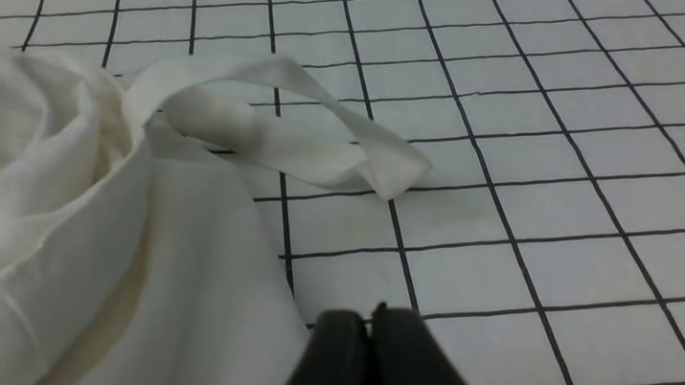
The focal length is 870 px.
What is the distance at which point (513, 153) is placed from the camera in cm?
41.4

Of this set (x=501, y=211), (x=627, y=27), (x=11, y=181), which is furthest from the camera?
(x=627, y=27)

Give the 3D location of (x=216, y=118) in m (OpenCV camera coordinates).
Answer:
(-0.058, -0.034, 0.397)

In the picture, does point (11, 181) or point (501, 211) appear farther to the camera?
point (501, 211)

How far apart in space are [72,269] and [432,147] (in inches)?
7.65

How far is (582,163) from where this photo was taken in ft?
1.34

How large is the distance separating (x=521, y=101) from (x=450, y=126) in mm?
45

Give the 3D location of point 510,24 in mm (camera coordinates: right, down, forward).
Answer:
(101, -101, 517)

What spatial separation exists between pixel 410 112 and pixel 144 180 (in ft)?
0.56

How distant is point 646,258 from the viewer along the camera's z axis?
358mm

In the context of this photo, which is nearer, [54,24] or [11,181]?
[11,181]

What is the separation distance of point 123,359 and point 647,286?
0.20 metres

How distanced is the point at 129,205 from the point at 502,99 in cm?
22.1

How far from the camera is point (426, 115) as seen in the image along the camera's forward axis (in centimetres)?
44.0

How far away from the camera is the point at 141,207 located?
1.042 feet

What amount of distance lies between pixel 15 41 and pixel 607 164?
335 mm

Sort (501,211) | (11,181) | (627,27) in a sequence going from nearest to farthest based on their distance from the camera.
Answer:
(11,181) → (501,211) → (627,27)

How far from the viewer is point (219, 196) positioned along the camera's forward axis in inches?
13.39

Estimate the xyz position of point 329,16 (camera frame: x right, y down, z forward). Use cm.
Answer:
(-0.8, -10.7, 52.4)

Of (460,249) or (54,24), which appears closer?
(460,249)

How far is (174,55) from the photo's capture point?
48.7cm

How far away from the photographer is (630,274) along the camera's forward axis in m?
0.35

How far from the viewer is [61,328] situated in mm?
284
